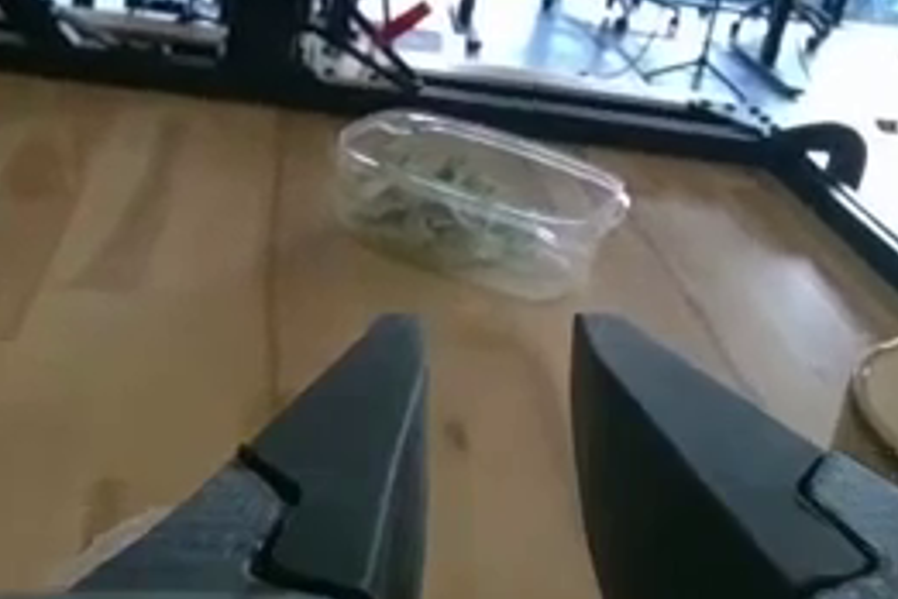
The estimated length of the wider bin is 139 mm.
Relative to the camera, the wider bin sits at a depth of 546 mm.
